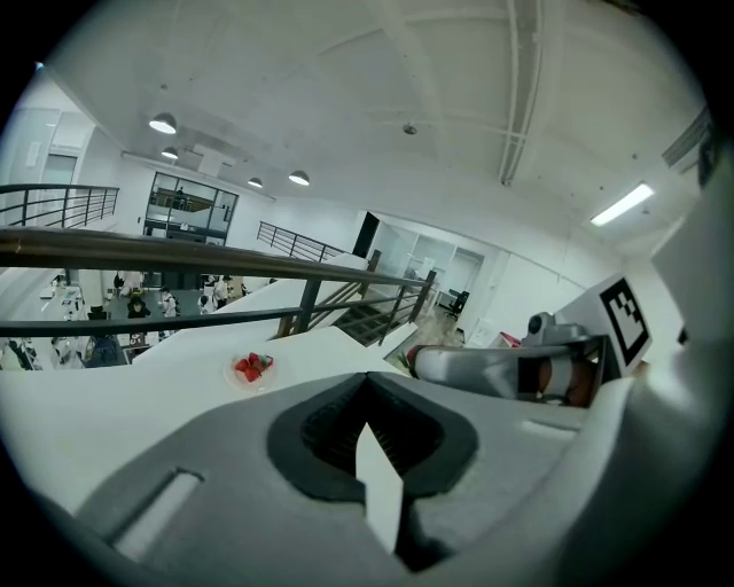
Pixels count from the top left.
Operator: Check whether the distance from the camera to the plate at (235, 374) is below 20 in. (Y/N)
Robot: Y
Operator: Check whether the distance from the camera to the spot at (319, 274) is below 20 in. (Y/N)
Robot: N
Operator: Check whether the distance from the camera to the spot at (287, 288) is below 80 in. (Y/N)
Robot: N
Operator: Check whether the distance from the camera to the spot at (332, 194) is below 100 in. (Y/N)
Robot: N
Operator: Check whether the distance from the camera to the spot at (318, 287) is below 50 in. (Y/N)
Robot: Y
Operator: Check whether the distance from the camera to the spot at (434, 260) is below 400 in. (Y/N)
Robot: Y
